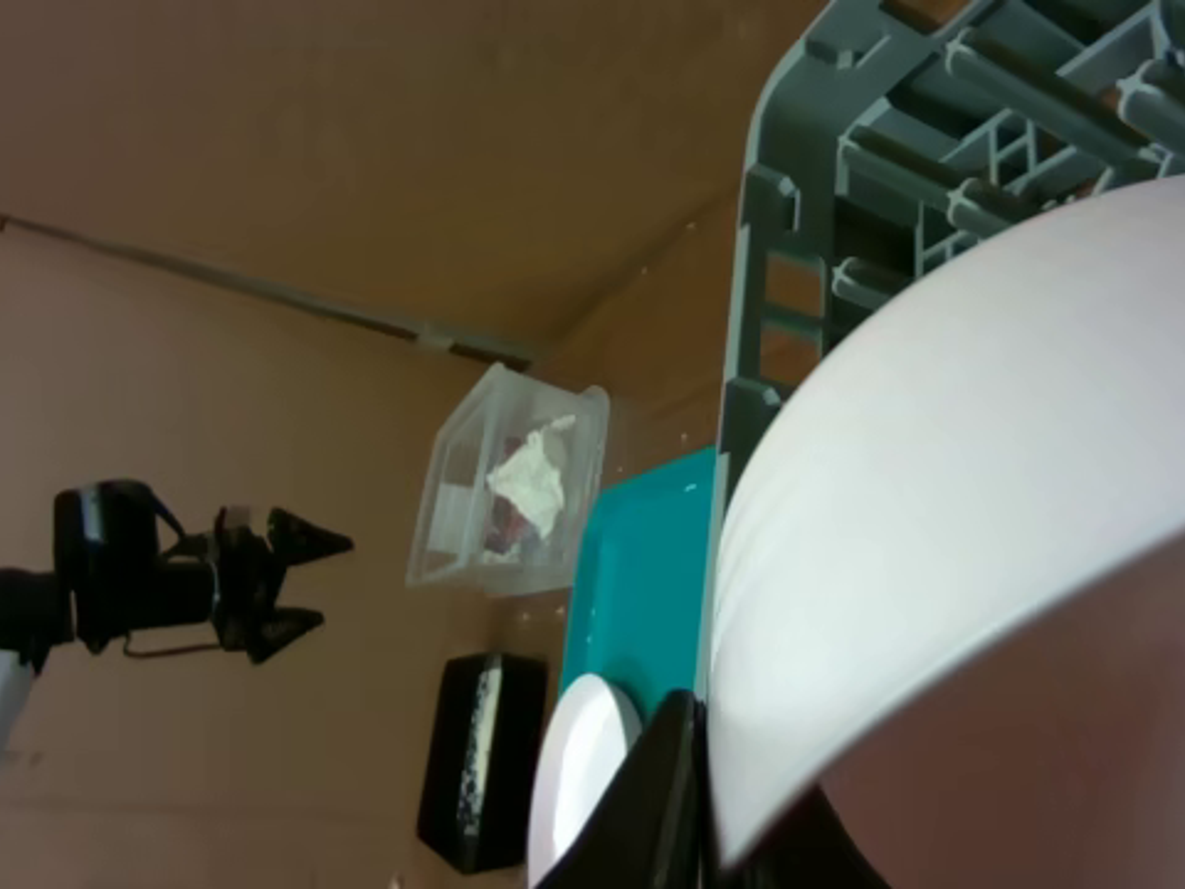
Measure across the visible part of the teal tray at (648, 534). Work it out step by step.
Real size ≈ 15.8 cm
Edges: (626, 692), (653, 469)
Apparent size = √((653 - 626)² + (692 - 469)²) = 225 px
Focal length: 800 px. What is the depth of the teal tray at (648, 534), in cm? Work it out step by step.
Depth = focal length × real size / apparent size = 800 × 15.8 / 225 = 56.2 cm
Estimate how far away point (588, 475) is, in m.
0.731
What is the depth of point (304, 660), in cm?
108.0
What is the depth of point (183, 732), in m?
1.002
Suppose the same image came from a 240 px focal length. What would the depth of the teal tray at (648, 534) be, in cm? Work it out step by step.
Depth = focal length × real size / apparent size = 240 × 15.8 / 225 = 16.9 cm
